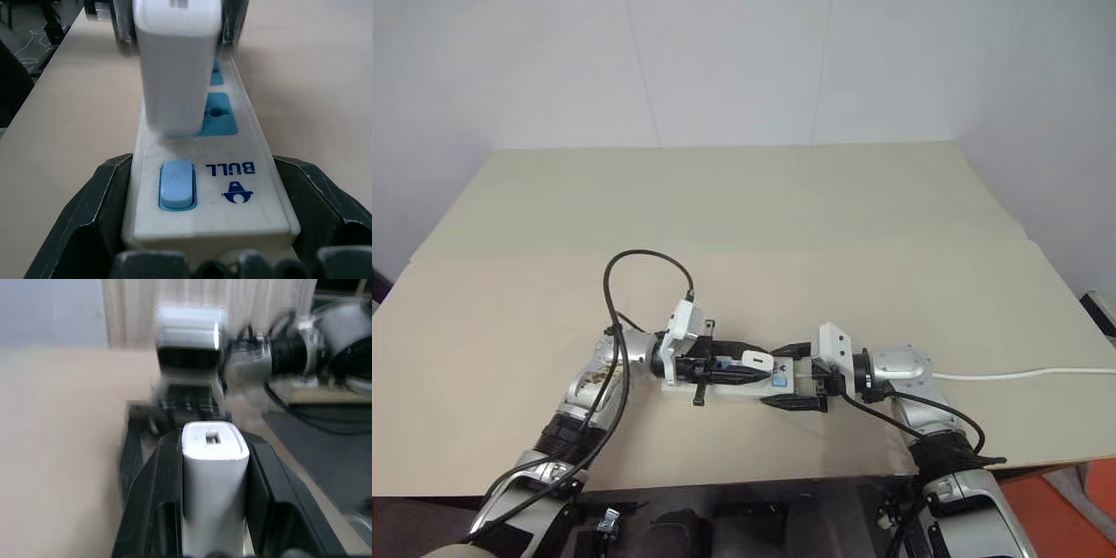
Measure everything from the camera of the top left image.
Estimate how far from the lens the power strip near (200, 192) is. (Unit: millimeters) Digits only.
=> 77
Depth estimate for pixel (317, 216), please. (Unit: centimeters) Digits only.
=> 6.4
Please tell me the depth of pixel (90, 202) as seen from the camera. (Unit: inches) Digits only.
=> 2.4
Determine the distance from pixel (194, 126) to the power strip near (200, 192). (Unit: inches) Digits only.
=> 1.0
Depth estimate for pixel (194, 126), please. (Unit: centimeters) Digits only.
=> 9.0
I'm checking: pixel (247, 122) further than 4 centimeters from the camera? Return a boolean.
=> True
